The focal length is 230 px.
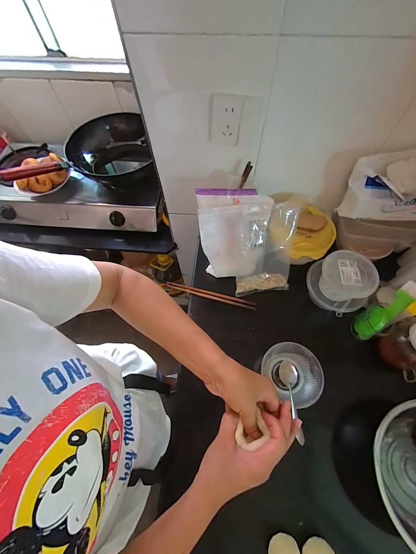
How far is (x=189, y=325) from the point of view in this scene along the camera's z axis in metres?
0.314

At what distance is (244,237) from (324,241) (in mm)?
208

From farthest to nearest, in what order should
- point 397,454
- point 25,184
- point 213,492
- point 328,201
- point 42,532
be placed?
1. point 25,184
2. point 328,201
3. point 397,454
4. point 213,492
5. point 42,532

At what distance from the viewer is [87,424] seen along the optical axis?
21.1 cm

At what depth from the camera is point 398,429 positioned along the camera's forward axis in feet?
1.465

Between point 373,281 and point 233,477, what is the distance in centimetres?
43.8

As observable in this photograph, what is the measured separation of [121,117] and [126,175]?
285 mm

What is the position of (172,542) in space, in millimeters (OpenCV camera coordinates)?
(-39, 296, 248)

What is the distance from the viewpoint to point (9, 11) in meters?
0.874

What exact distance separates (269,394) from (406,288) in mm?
385

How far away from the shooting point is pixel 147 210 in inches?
32.60

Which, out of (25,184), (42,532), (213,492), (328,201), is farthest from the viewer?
(25,184)

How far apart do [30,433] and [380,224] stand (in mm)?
681

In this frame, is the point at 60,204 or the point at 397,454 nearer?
the point at 397,454

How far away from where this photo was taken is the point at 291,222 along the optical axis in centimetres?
49.9

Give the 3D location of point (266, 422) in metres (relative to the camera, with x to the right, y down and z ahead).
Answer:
(0.078, 0.193, 0.298)

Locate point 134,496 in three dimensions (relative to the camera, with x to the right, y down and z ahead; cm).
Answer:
(-11.0, 33.0, 33.7)

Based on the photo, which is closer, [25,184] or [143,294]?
[143,294]

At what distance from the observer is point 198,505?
0.266 metres

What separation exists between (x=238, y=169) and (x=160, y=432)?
0.571 m

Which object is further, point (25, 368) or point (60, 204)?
point (60, 204)

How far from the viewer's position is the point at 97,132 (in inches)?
32.09

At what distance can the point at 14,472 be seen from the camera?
0.160 metres
